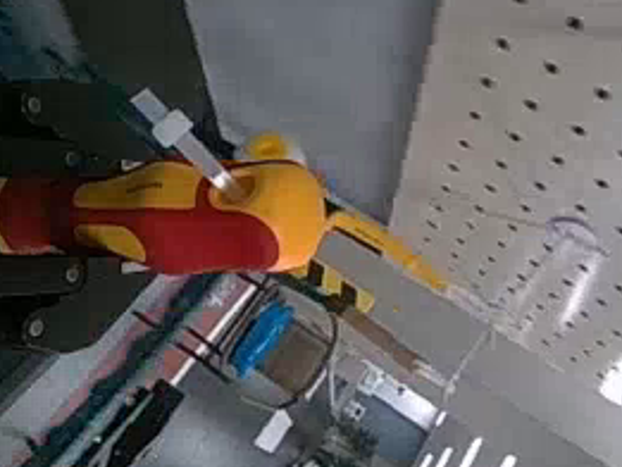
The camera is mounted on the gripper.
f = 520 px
- the surface at (x=589, y=256) camera range: 34cm
- the surface at (x=244, y=356) depth from viewpoint: 220cm
- the surface at (x=260, y=327) vs the surface at (x=318, y=137) farther: the surface at (x=260, y=327)
- the surface at (x=539, y=194) depth (from camera): 33cm
